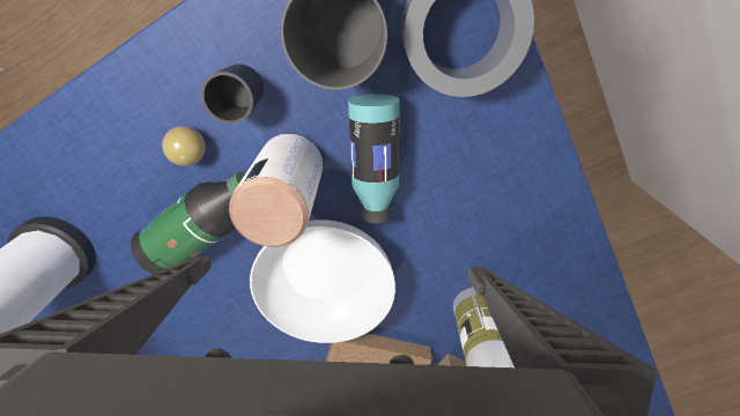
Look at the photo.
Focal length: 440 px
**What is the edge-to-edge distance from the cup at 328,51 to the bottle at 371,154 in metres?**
0.024 metres

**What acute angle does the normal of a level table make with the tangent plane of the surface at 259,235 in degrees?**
89°

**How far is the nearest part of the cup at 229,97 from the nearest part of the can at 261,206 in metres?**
0.034 metres

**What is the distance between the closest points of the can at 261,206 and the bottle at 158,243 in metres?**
0.009 metres

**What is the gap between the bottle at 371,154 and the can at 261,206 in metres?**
0.031 metres

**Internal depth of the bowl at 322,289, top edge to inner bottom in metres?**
0.042 metres

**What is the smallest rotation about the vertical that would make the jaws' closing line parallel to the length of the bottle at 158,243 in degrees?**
38°

